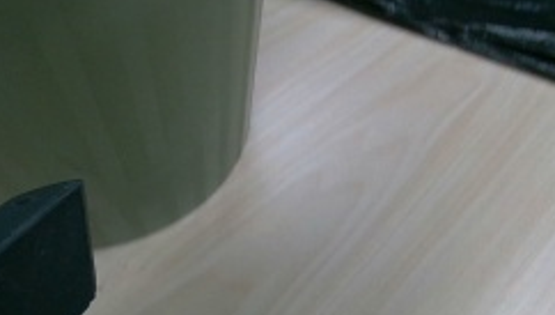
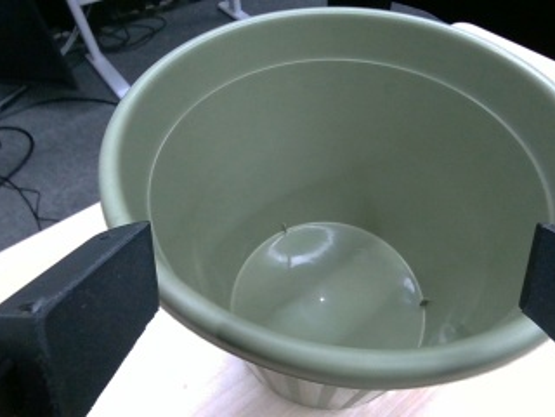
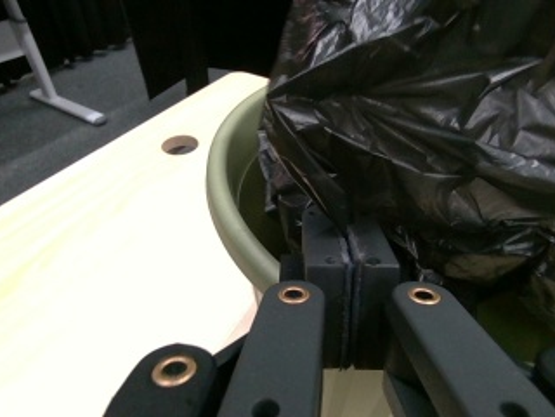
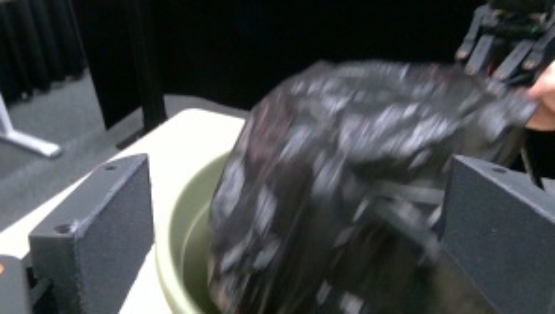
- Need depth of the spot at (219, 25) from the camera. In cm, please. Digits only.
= 147.4
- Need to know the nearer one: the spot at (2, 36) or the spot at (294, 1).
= spot at (294, 1)
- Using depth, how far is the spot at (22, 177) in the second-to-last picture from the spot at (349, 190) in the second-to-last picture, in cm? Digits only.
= 172.2
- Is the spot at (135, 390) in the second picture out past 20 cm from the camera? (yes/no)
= Yes.
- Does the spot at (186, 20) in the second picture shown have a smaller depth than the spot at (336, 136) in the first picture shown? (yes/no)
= No.
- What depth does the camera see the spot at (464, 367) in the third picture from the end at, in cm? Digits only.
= 10.8
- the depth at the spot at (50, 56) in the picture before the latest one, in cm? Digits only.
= 219.2
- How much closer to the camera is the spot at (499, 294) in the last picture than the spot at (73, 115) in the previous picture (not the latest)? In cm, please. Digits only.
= 175.9
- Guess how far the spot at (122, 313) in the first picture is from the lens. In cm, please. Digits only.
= 22.0
